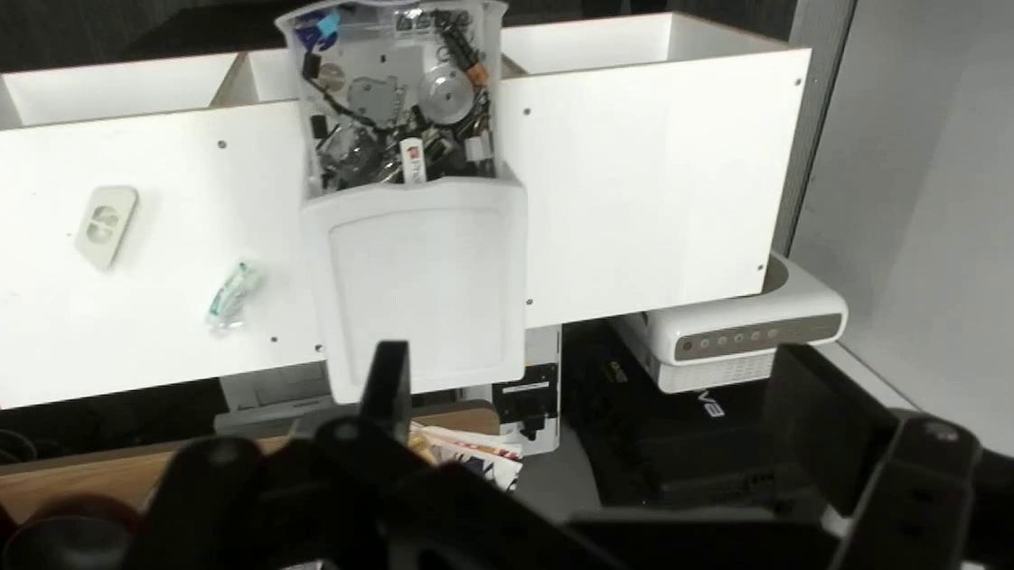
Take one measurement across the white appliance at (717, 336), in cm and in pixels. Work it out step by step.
Physical span ≈ 38.1 cm
Edges: (644, 367), (831, 290)
Apparent span = √((831 − 644)² + (367 − 290)²) = 202 px
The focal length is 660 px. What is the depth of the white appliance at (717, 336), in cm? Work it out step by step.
Depth = focal length × physical span / apparent span = 660 × 38.1 / 202 = 124.5 cm
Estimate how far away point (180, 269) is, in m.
0.68
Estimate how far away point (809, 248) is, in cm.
171.6
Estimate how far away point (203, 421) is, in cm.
149.9
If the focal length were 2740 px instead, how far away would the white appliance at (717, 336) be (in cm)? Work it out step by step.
Depth = focal length × physical span / apparent span = 2740 × 38.1 / 202 = 516.8 cm
